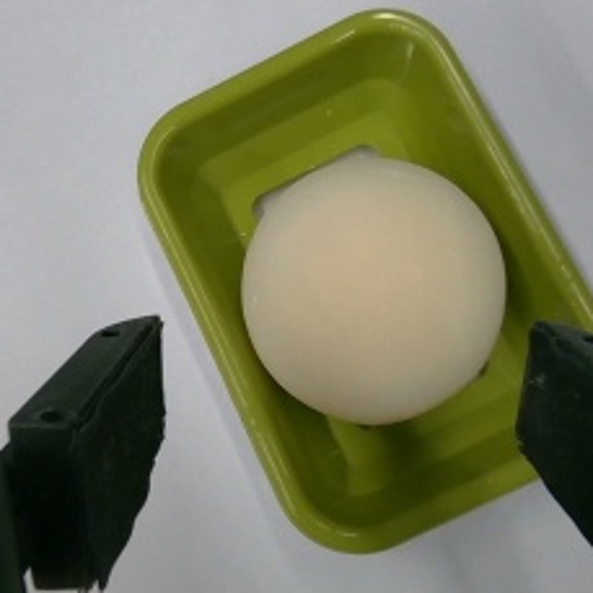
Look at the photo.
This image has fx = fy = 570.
1. Let me know whether the cream ball exceeds 30 millimeters in width. Yes or no?
Yes.
2. What is the distance between the camera and the cream ball?
132 millimeters.
3. What depth would a depth sensor at the camera report for the green rectangular tray?
166 millimeters.
